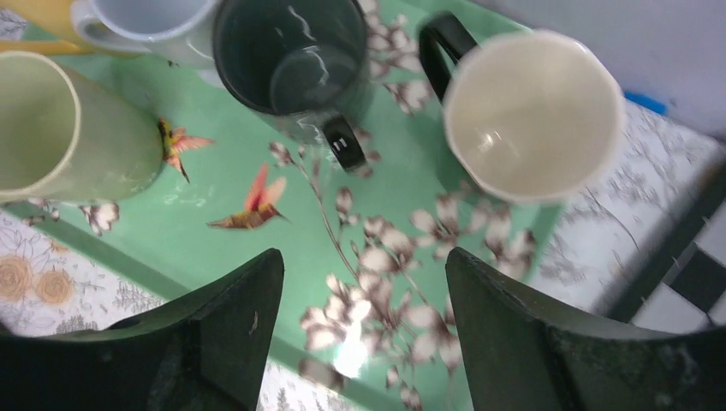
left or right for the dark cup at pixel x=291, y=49 Left
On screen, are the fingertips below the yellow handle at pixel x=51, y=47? Yes
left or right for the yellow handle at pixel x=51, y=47 Left
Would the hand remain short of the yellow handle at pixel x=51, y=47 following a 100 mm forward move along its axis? Yes
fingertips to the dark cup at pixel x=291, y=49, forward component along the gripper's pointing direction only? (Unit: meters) 0.202 m
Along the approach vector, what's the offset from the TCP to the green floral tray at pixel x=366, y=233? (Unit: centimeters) 8.9 cm
